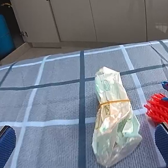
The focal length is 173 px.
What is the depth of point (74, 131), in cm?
26.1
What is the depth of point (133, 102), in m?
0.283
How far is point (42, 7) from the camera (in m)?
1.481
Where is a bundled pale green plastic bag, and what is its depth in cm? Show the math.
Position in the image: (115, 120)
Opposite edges: (96, 117), (137, 119)
Size in pixels = √((137 − 96)² + (119 − 117)²) = 41 px
Real size ≈ 5.9 cm
Depth = focal length × real size ÷ size in pixels = 173 × 5.9 ÷ 41 = 24.9 cm
